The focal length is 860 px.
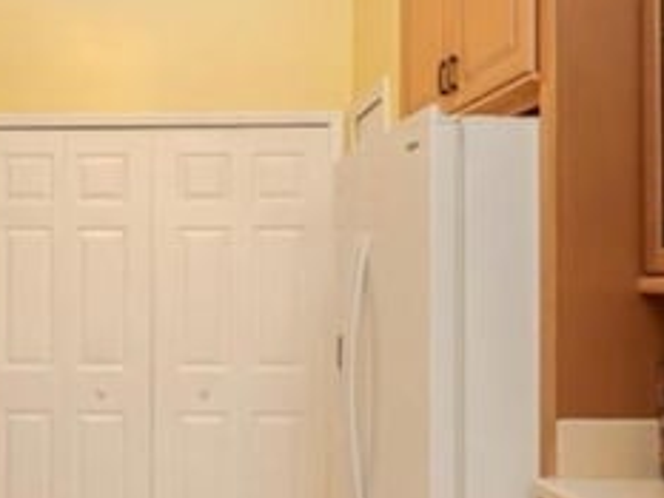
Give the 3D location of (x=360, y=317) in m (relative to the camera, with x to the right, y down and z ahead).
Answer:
(0.06, 0.19, 2.48)

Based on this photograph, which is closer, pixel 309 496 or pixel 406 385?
pixel 406 385

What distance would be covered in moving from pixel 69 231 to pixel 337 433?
1470mm

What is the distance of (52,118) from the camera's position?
3.50 m

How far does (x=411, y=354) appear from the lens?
2.17 metres

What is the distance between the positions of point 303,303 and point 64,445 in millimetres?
1188

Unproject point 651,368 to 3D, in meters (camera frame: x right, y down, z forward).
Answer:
(0.68, 0.27, 2.18)

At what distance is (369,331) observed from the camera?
8.01 ft

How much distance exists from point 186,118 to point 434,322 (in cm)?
192

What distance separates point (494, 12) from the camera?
2329mm

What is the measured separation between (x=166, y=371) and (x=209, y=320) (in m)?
0.29

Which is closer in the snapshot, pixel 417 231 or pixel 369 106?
pixel 417 231

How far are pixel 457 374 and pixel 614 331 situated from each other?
0.35 meters

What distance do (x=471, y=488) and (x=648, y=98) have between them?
0.95 meters

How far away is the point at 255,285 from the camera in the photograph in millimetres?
3681

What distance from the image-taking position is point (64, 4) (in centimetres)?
356

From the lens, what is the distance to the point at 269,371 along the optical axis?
3.69 metres

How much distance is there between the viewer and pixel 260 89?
3731 mm

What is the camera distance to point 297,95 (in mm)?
3759

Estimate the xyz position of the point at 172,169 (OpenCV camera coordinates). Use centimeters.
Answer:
(-68, -34, 362)

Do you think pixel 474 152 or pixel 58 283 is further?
pixel 58 283
